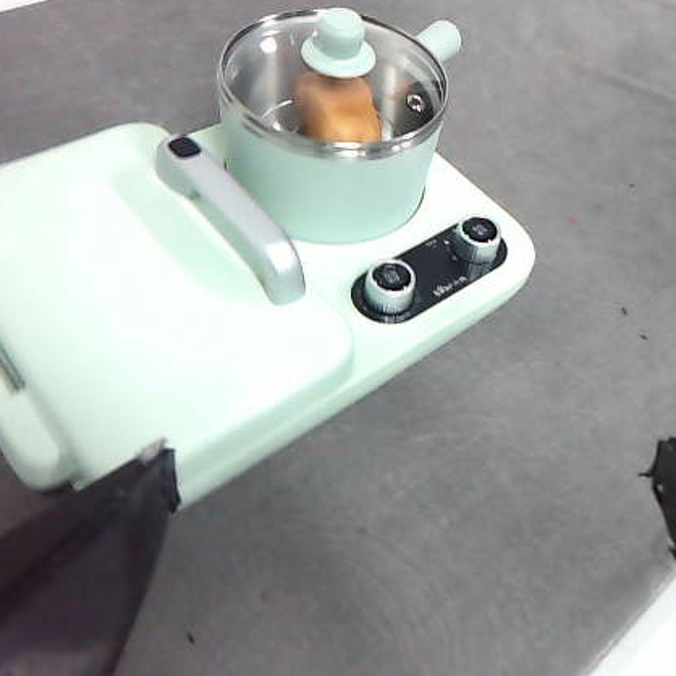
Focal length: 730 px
Query: From the wrist camera's point of view, how high or low is the mint-green knob near 337,52 relative to the gripper's aim?
Result: Up by 4.8 cm.
Query: The mint-green knob near 337,52 is on the left or the right of the end effector?
Result: Left.
Query: Estimate depth: the mint-green knob near 337,52.
Result: About 47.6 cm.
